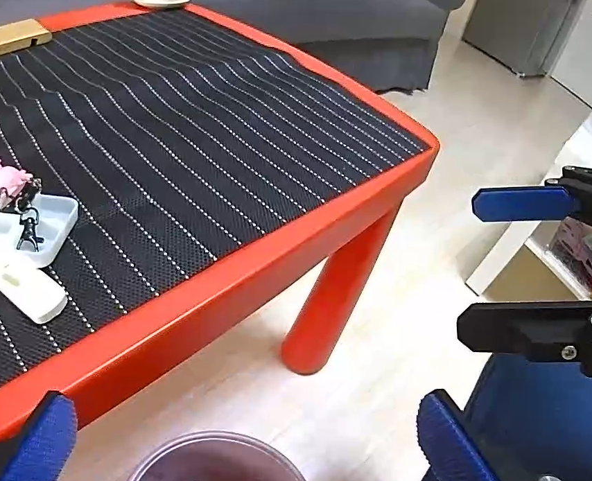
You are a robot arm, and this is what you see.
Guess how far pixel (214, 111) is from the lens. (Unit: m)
0.361
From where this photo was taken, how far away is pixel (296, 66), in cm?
47.9
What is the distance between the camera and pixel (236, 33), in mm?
527
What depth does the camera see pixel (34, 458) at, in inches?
2.9
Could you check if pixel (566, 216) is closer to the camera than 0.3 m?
yes
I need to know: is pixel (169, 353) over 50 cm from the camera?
no
